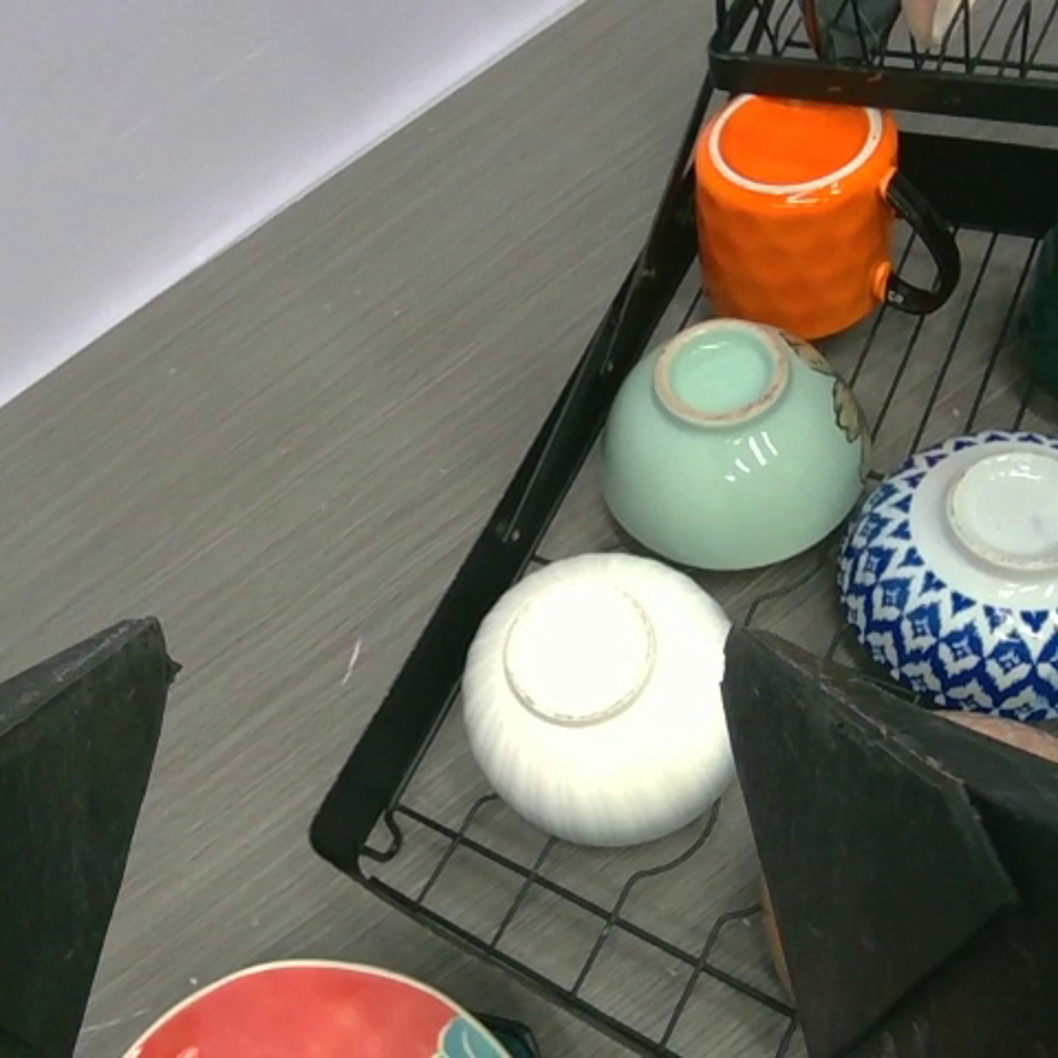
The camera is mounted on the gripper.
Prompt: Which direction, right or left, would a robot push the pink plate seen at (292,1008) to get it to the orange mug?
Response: right

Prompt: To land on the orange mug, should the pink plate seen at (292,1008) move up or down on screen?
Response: up

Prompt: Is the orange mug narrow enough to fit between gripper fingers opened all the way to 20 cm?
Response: yes

